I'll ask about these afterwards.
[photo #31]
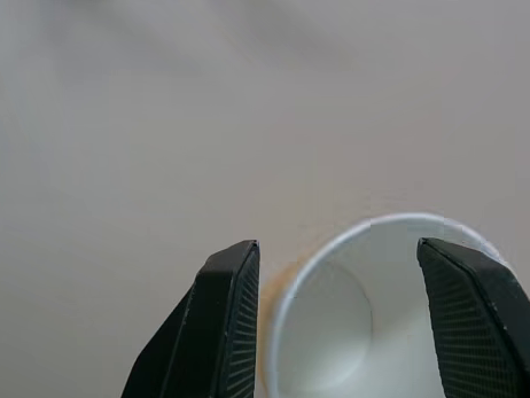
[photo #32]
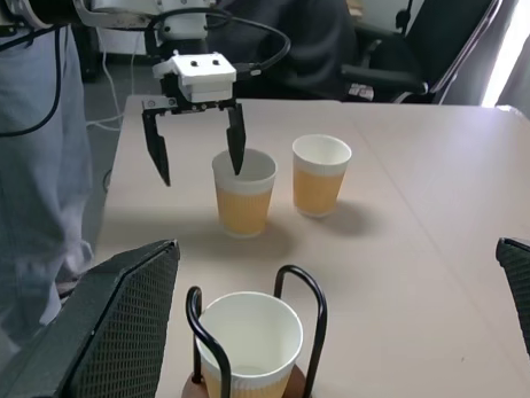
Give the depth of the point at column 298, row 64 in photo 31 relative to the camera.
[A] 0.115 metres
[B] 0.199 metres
B
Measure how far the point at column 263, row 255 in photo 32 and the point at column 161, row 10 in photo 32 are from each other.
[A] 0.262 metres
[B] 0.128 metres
A
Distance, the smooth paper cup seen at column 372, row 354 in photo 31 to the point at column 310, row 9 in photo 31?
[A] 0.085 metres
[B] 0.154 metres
B
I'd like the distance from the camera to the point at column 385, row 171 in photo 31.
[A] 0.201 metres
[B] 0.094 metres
A
